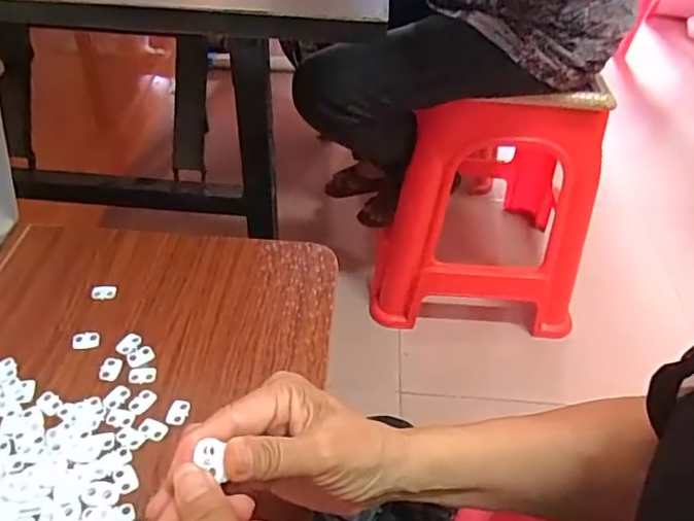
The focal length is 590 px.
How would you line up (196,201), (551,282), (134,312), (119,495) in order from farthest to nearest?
1. (551,282)
2. (196,201)
3. (134,312)
4. (119,495)

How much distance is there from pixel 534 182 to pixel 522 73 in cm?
55.1

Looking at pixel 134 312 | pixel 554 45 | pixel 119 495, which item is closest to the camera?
pixel 119 495

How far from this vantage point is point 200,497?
271 mm

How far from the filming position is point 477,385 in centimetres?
106.3

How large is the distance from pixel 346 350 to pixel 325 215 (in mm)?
400

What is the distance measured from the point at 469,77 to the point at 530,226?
66.9 centimetres

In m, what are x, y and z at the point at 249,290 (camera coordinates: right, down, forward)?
(-0.082, 0.026, 0.502)

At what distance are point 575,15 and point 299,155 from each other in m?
0.728

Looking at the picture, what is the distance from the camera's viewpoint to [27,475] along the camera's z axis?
0.371 m

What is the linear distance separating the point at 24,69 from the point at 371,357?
2.337 feet

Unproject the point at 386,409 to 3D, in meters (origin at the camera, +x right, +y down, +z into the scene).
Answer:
(0.067, 0.252, 1.010)

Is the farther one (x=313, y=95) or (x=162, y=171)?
(x=162, y=171)

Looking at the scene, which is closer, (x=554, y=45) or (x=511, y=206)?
(x=554, y=45)

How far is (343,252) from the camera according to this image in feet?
4.559

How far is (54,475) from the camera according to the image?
0.372 meters

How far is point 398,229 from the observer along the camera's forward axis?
109.7cm

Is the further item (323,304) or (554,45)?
(554,45)

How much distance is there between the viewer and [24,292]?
489 mm

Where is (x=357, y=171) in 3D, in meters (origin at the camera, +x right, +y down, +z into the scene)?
(0.022, -0.182, 1.217)

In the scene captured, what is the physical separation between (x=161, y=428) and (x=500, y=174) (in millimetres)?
1099

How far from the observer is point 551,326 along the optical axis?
115.2 centimetres

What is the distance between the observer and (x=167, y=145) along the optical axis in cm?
146.2
